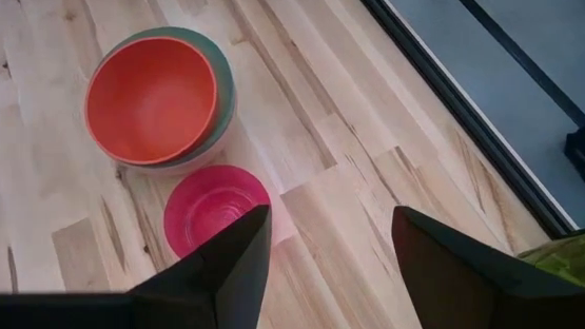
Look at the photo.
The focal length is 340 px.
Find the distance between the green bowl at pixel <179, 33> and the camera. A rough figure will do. 40 cm.
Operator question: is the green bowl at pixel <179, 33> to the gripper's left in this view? Yes.
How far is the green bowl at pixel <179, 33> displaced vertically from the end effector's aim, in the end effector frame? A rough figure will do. Up: 6 cm.
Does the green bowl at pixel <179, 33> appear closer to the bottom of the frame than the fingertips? No.
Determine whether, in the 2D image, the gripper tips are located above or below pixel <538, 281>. Above.
